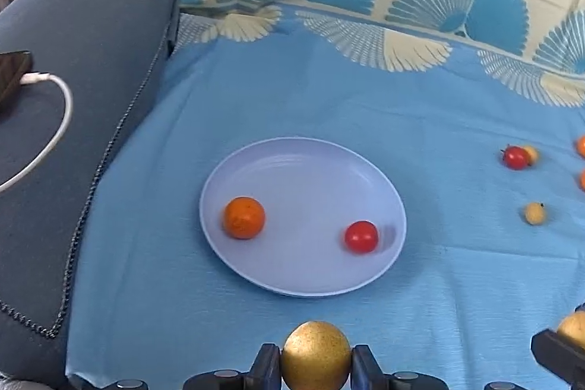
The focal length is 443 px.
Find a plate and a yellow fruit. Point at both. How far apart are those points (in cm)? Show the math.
Plate: at (270, 160), depth: about 44.5 cm
Yellow fruit: at (315, 360), depth: about 12.9 cm
Difference across the image: about 13.2 cm
Depth difference = 44.5 - 12.9 = 31.6 cm
Total distance = sqrt(difference across the image^2 + depth difference^2) = sqrt(13.2^2 + 31.6^2) = 34.2 cm
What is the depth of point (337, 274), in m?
0.385
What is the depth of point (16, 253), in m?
0.243
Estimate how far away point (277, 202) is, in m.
0.421
